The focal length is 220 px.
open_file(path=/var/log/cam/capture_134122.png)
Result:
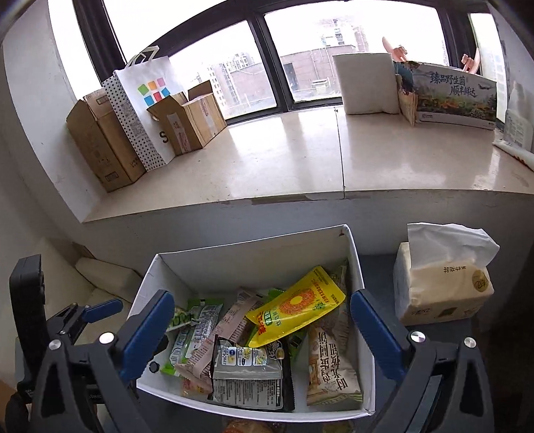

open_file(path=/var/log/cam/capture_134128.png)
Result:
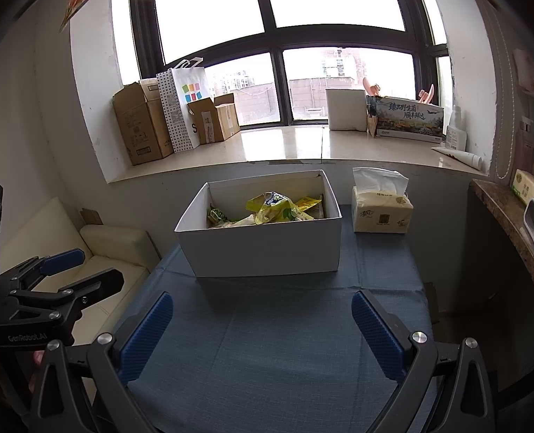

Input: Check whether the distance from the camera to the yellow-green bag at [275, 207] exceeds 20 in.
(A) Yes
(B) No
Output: (B) No
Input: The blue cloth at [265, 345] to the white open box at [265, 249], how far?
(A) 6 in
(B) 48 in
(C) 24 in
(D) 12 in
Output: (A) 6 in
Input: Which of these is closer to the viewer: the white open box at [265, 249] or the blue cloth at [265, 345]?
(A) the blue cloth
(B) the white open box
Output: (A) the blue cloth
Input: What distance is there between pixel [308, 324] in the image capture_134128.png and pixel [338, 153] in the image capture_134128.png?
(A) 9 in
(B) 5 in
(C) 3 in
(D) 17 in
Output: (D) 17 in
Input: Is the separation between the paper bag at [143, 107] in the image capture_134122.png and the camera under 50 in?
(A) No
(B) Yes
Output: (B) Yes
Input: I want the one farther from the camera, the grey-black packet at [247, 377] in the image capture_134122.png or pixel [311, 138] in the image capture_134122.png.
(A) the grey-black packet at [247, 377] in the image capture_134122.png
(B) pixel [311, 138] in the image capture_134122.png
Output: (B) pixel [311, 138] in the image capture_134122.png
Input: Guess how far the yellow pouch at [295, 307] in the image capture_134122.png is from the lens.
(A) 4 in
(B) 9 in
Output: (B) 9 in
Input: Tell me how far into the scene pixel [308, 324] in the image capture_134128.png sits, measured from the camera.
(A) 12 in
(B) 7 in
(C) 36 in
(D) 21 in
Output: (A) 12 in
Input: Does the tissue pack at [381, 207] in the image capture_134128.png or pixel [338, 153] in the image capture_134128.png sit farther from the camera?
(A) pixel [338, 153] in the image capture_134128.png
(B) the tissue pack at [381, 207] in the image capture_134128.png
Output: (A) pixel [338, 153] in the image capture_134128.png
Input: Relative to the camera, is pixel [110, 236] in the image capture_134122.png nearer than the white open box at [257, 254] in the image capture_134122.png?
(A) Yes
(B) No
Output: (B) No
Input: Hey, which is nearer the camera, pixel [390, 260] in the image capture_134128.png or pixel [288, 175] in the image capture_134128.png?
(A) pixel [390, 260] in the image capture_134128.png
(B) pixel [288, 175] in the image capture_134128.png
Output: (A) pixel [390, 260] in the image capture_134128.png
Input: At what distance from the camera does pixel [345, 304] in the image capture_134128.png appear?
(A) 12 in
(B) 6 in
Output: (A) 12 in
